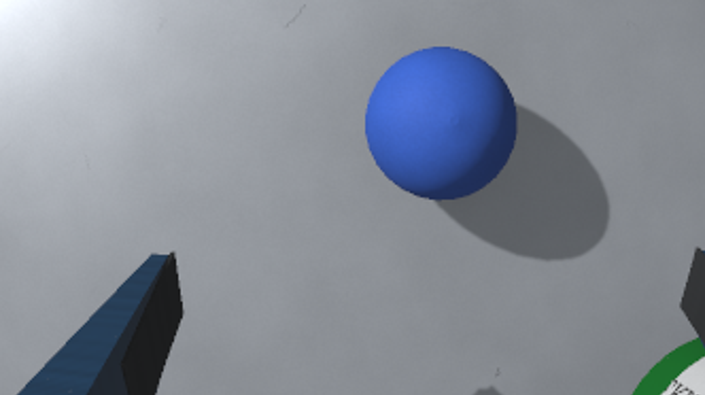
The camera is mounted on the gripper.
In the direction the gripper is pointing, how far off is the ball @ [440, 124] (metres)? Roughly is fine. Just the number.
0.04
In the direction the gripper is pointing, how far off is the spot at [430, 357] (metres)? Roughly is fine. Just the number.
0.05
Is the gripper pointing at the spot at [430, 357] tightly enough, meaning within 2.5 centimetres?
No
